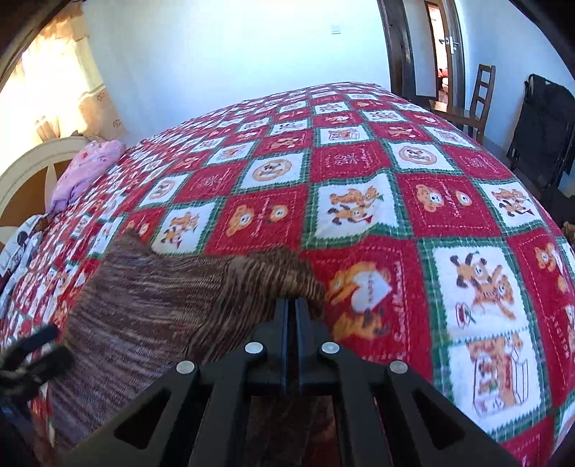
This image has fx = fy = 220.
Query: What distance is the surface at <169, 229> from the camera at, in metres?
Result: 0.212 metres
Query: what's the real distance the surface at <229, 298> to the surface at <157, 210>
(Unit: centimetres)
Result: 19.5 centimetres
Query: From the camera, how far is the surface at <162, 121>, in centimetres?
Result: 160.8 centimetres
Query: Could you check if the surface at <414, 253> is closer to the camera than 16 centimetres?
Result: yes
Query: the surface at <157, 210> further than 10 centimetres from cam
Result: yes
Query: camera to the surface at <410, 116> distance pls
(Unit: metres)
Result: 0.303 metres
